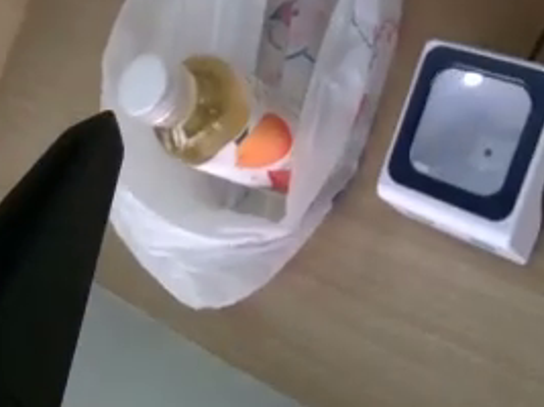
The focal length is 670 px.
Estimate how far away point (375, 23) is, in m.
0.45
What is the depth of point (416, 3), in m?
0.50
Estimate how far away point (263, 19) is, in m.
0.56
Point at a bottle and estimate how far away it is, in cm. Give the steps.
Pixel: (208, 108)
Endpoints: (125, 71), (289, 153)
Apparent size = √((289 - 125)² + (153 - 71)²) = 183 px
Real size ≈ 11.8 cm
Depth = focal length · real size / apparent size = 670 · 11.8 / 183 = 43.2 cm
